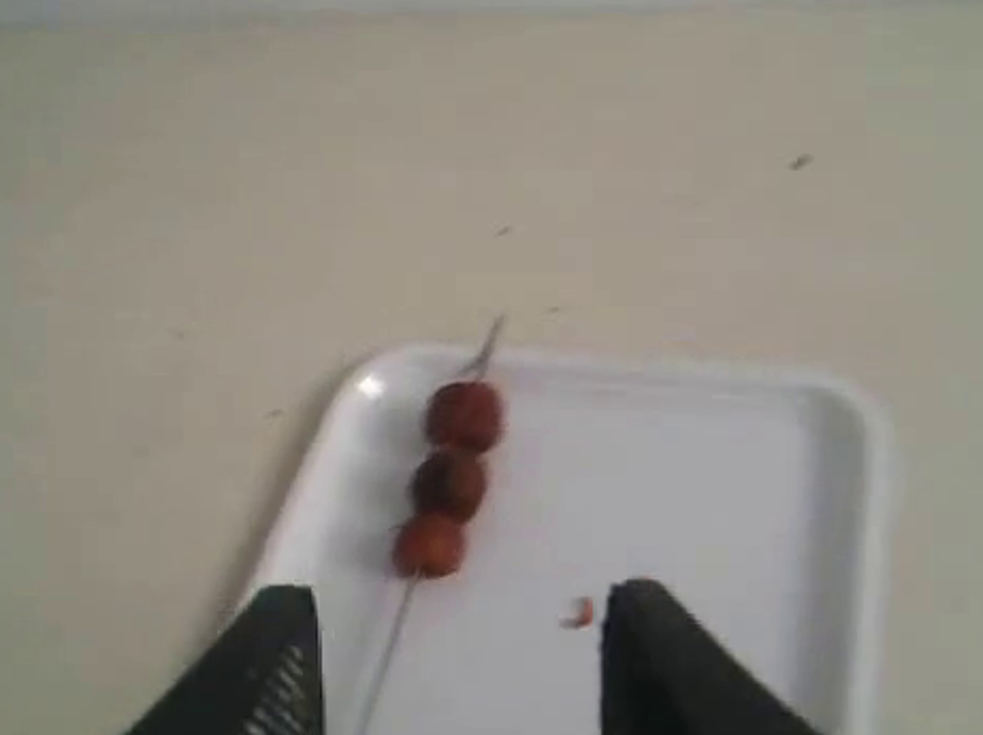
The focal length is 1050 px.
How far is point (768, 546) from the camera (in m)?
0.328
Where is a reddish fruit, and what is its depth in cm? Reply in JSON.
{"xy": [463, 410], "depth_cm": 36.0}
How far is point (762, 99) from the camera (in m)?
0.466
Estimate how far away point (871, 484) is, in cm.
32.9
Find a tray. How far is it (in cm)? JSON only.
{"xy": [719, 482], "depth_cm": 34.6}
